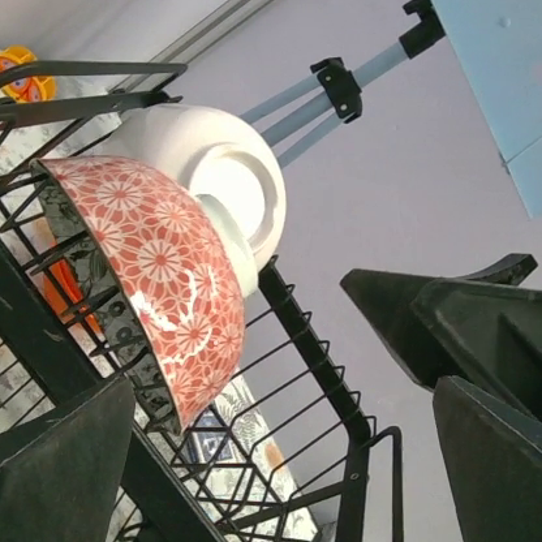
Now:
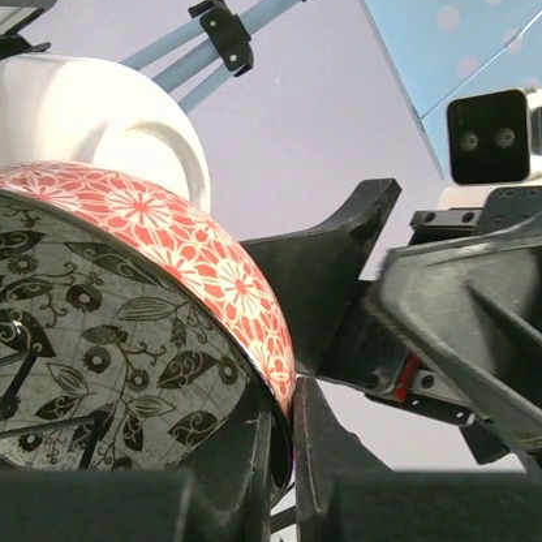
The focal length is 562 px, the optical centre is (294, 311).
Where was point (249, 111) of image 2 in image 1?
[365, 154]
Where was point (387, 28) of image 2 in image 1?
[481, 81]
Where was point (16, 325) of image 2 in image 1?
hidden
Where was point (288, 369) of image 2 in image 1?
moved
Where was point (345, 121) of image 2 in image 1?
[454, 166]
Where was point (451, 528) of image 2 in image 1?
on the gripper
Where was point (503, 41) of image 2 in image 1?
out of view
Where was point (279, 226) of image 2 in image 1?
[384, 259]
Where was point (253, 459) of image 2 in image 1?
on the gripper
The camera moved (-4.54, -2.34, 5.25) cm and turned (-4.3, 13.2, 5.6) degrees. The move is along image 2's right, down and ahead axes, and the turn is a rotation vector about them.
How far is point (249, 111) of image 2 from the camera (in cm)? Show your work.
In image 1: (365, 154)
Lens distortion: small
Without the rotation = (365, 154) rotated by (4.3, -13.2, -5.6) degrees = (217, 107)
Parallax in x = 217 - 249 = -32 px
Pixels from centre = 217 - 294 = -77 px
Depth = (focal length * move right - pixels from centre * move ahead) / parallax = (562 * (-4.54) - (-77) * 5.25) / (-32) = (-2551.48 - (-404.25)) / (-32) = -2147.23 / (-32) = 67.1 cm
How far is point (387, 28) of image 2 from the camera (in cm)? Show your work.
In image 1: (481, 81)
Lens distortion: small
Without the rotation = (481, 81) rotated by (4.3, -13.2, -5.6) degrees = (325, 31)
Parallax in x = 325 - 387 = -62 px
Pixels from centre = 325 - 294 = 31 px
Depth = (focal length * move right - pixels from centre * move ahead) / parallax = (562 * (-4.54) - 31 * 5.25) / (-62) = (-2551.48 - 162.75) / (-62) = -2714.23 / (-62) = 43.8 cm
